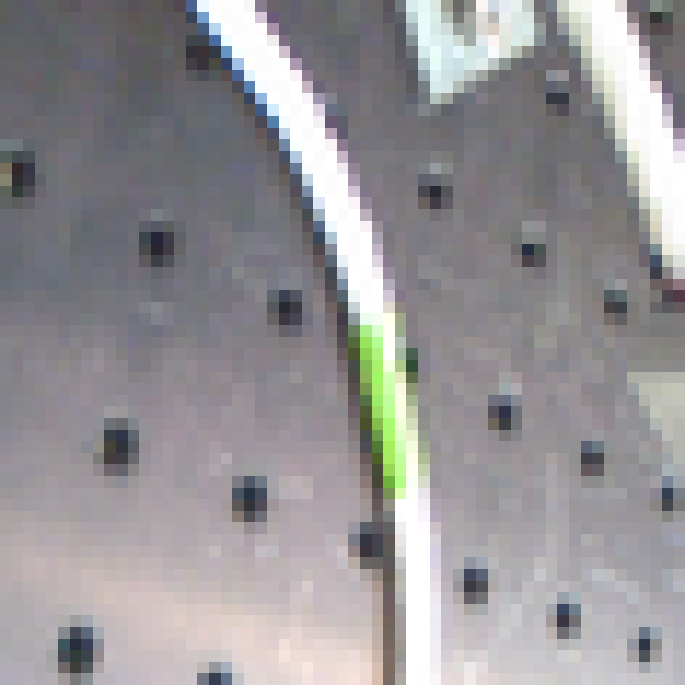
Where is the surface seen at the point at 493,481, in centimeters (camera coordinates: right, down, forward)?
(2.8, 1.9, 22.7)

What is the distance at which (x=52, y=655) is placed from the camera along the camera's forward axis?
180mm

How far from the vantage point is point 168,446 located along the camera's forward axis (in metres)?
0.191

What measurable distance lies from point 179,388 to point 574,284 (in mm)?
86

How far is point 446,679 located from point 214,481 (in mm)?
55

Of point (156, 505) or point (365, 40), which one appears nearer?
point (156, 505)

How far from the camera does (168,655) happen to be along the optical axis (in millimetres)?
190

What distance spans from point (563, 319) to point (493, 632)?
0.157 ft

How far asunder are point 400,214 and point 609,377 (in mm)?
56

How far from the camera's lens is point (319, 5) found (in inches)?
8.15

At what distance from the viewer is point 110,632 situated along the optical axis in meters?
0.185

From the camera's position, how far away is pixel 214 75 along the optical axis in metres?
0.196

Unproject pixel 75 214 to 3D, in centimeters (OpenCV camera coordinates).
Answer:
(-4.0, -1.4, 18.3)

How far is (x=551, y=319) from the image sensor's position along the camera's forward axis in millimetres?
236

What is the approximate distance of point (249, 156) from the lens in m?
0.199

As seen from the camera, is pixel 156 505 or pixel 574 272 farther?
pixel 574 272

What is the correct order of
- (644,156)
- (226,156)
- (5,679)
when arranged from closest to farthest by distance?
(644,156)
(5,679)
(226,156)

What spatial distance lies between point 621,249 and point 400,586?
7.4 centimetres

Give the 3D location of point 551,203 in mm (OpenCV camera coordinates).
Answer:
(40, -20, 236)

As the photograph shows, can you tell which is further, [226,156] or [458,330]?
[458,330]

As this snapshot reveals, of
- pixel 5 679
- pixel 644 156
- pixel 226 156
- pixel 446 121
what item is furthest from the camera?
pixel 446 121

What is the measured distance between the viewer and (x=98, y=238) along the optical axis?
0.606ft

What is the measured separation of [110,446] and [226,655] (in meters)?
0.031
